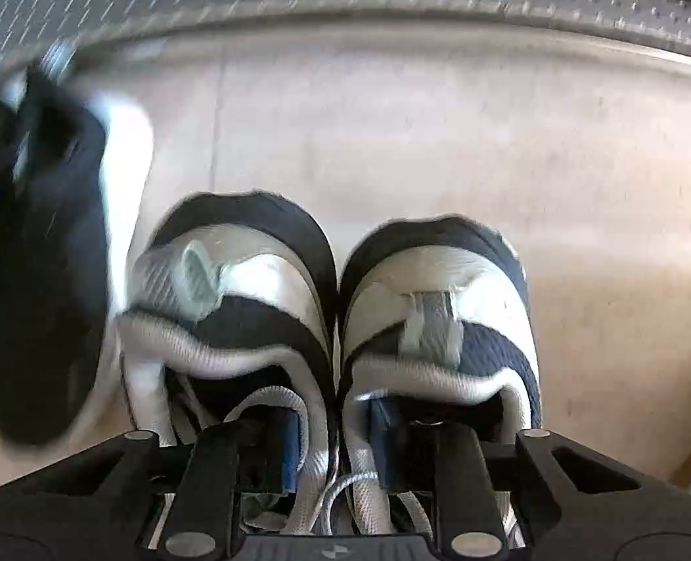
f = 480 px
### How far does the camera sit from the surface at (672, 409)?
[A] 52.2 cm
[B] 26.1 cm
B

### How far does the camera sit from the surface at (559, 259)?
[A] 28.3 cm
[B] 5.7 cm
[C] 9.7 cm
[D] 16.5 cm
A

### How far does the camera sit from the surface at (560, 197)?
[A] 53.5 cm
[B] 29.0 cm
B

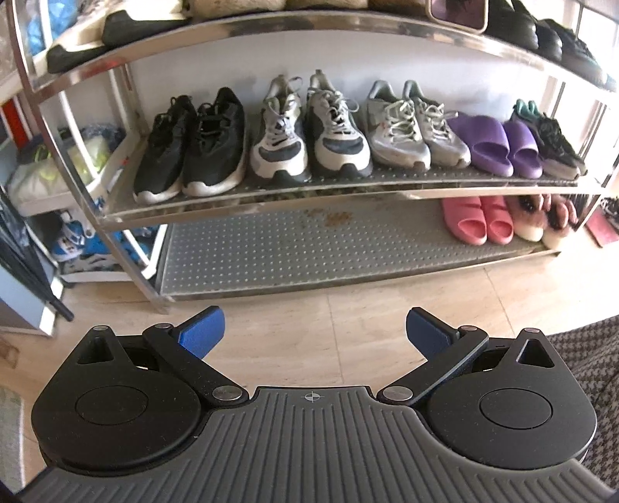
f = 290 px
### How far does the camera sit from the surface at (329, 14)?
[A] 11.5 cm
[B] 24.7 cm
B

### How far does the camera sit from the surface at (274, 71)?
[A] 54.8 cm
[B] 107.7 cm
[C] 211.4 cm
A

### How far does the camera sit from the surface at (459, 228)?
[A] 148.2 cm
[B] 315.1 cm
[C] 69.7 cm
C

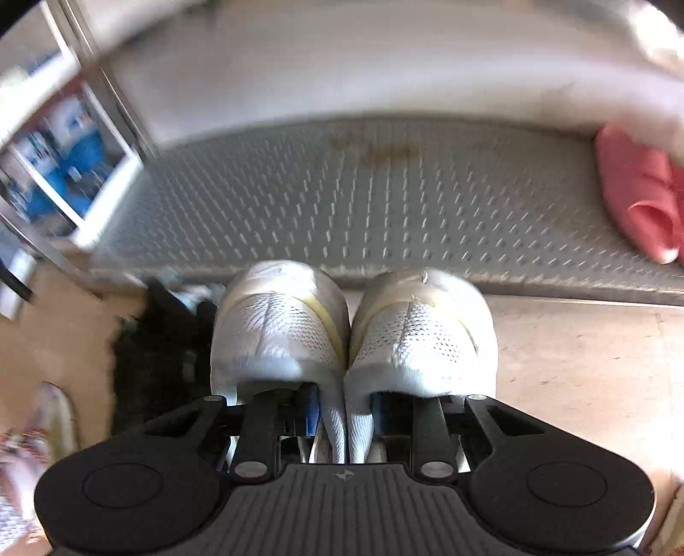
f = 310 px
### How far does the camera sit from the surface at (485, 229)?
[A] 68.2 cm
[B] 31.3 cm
B

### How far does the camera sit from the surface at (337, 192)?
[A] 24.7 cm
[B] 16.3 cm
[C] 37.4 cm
C

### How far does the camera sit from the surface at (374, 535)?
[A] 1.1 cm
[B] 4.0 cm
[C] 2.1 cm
B

